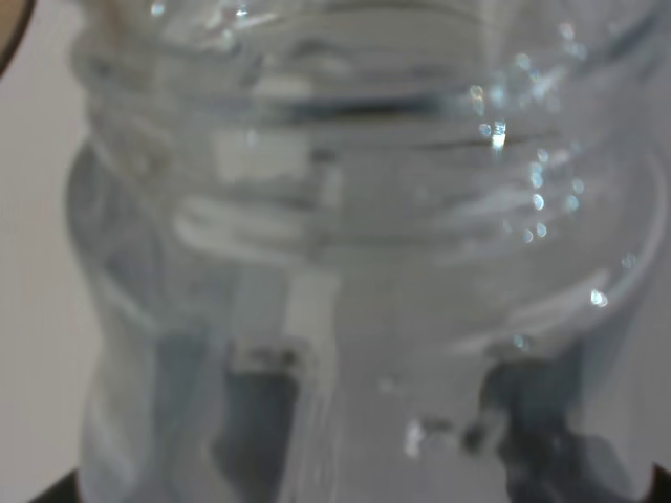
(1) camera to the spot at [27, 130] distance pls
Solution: 33.6 cm
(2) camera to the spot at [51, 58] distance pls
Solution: 34.4 cm
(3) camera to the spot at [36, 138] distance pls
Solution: 33.7 cm
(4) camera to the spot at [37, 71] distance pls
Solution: 34.1 cm
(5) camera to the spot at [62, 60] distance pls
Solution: 34.7 cm
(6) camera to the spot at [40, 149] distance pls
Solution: 33.7 cm
